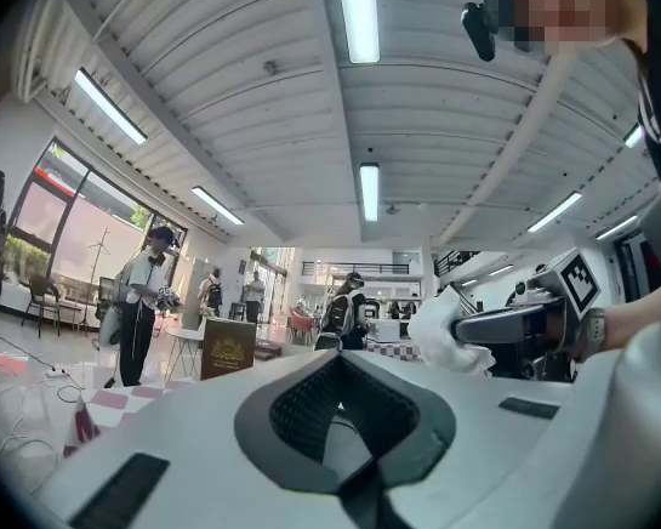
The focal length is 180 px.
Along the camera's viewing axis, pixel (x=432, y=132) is one hundred fifty-eight centimetres out.
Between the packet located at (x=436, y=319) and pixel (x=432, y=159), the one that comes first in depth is the packet located at (x=436, y=319).
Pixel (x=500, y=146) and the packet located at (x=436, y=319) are two hundred seventy-four centimetres apart.
